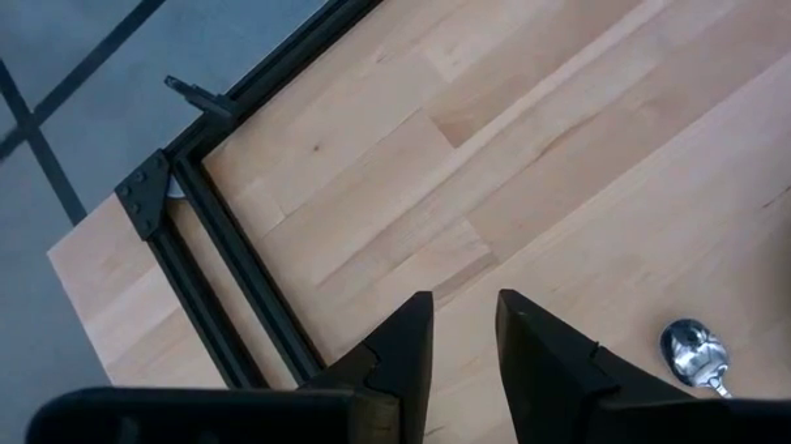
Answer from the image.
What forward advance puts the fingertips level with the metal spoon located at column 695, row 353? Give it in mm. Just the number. 140
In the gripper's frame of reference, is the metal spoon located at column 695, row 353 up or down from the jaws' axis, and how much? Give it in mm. down: 111
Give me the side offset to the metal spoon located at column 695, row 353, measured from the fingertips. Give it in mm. right: 172
